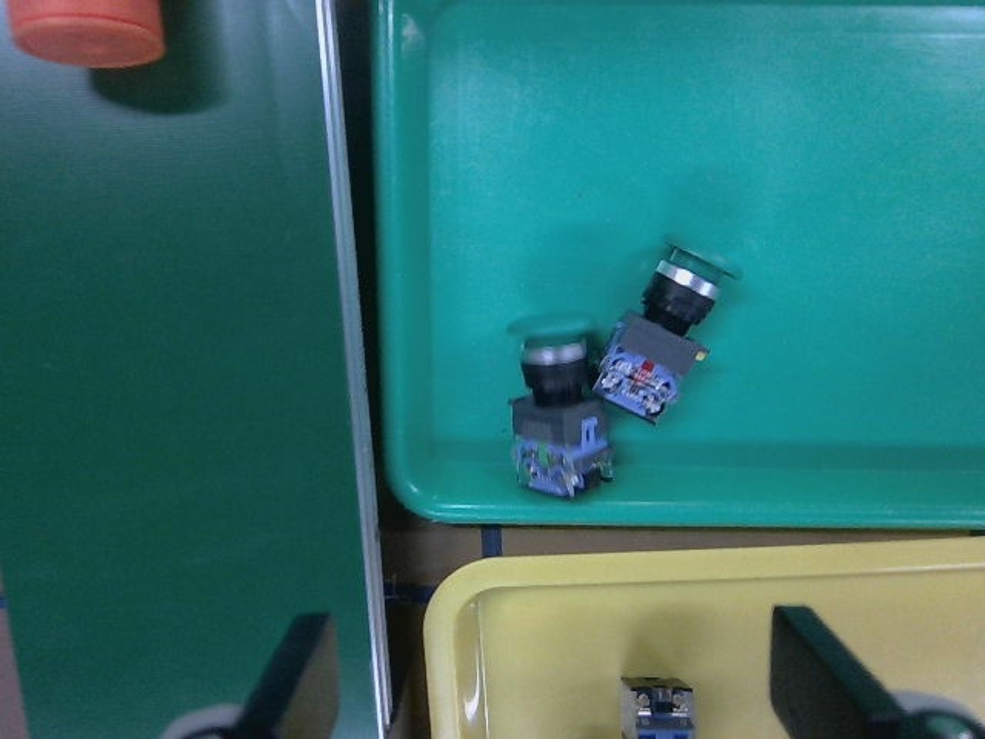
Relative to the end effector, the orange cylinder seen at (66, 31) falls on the left.
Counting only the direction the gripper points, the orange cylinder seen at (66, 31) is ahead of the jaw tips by 3.2 in.
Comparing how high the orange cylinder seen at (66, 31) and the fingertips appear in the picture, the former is higher.
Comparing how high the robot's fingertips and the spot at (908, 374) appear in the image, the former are lower.
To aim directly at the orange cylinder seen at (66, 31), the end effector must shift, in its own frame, up.
